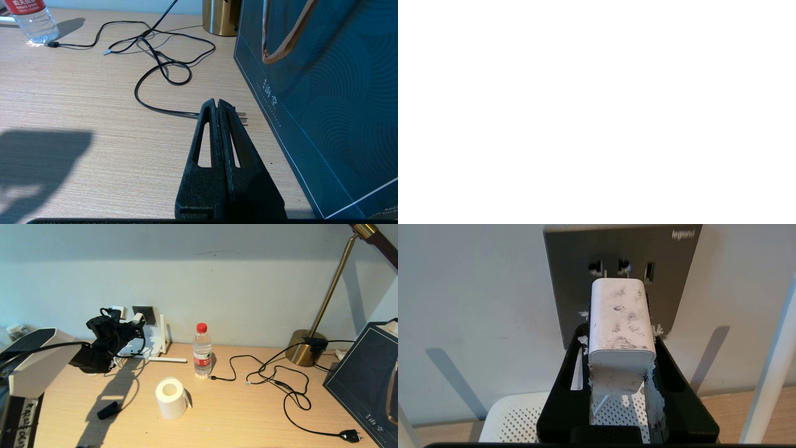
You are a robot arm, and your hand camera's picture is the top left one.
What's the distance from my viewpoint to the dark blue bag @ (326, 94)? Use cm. ~16.5cm.
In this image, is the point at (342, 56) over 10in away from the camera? No.
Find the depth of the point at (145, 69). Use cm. ~36.2cm.
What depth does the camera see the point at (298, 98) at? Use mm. ~201mm.
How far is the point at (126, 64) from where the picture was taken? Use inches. ~14.7in.
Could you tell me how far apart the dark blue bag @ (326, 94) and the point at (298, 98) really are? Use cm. ~3.7cm.
